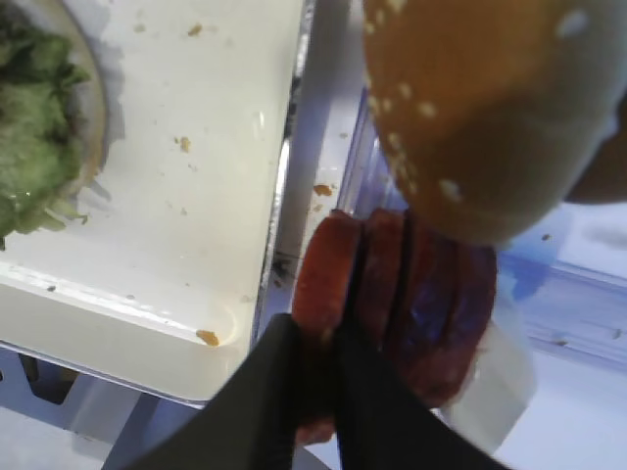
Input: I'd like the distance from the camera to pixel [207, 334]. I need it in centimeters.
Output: Roughly 22 centimeters.
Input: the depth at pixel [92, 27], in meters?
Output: Around 0.16 meters.
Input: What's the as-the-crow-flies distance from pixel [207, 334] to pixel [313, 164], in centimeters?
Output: Roughly 10 centimeters in a straight line.
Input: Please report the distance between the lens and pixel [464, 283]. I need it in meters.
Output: It's 0.12 meters away.
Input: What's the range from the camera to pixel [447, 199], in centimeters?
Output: I'd estimate 8 centimeters.
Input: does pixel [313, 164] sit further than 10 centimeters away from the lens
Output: Yes
